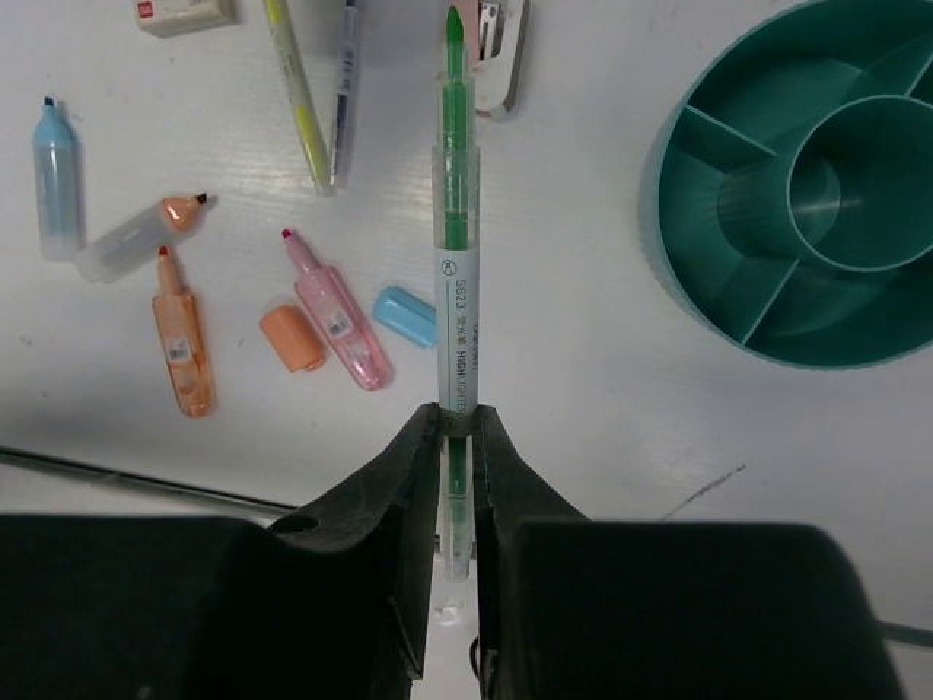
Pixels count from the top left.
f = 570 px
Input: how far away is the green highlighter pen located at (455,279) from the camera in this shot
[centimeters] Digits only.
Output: 12.1
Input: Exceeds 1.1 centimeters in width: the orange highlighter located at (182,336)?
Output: Yes
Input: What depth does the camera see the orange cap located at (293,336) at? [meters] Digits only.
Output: 0.357
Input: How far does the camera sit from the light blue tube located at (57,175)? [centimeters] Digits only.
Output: 36.5
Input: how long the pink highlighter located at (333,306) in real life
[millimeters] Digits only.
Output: 114
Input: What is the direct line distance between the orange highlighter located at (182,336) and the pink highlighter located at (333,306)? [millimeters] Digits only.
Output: 106
